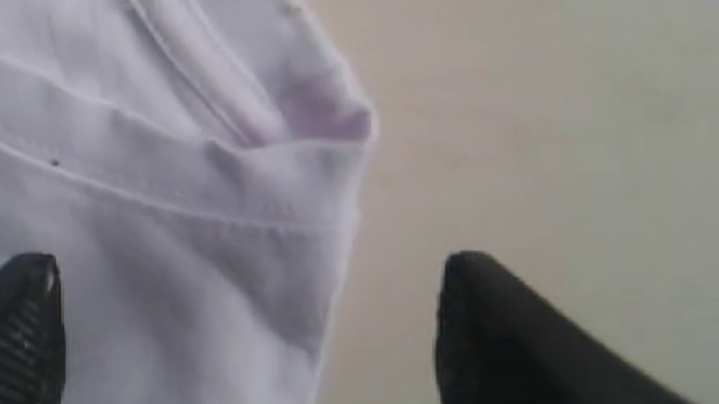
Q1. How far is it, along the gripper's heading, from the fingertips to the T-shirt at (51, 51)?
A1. Estimated 5 centimeters.

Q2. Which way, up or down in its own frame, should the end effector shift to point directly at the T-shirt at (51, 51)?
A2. Move the gripper up.

